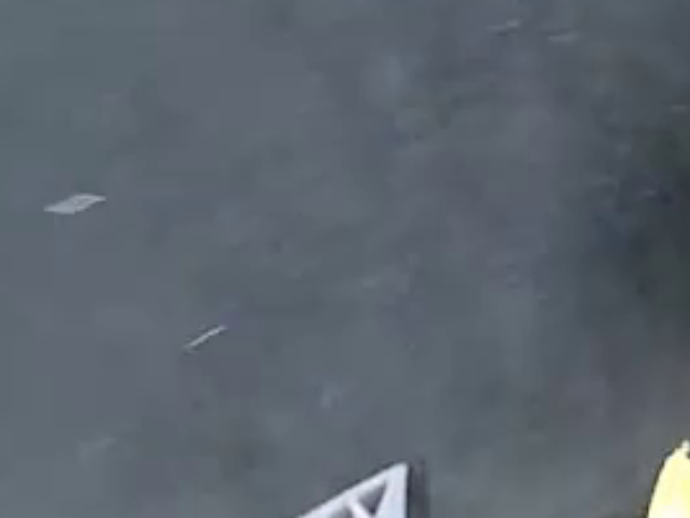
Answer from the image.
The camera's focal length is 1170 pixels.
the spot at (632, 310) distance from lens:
15.2 cm
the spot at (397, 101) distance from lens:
15.9 cm
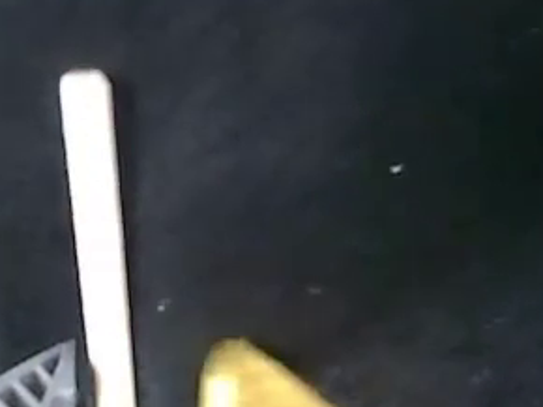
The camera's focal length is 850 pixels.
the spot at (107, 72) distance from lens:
10.8 cm
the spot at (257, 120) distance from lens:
11.3 cm
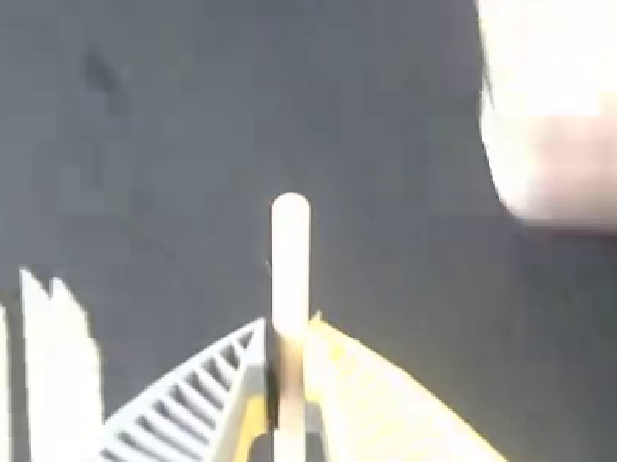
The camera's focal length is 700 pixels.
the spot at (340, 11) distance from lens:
32.3 cm
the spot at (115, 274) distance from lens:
32.7 cm
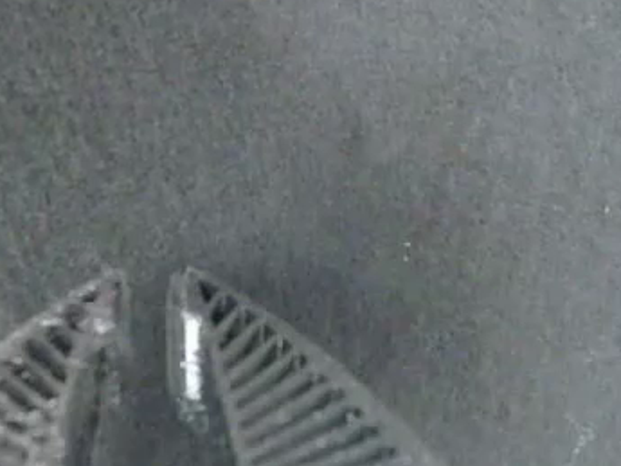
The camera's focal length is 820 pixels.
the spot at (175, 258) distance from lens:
15.7 cm
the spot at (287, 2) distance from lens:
17.5 cm
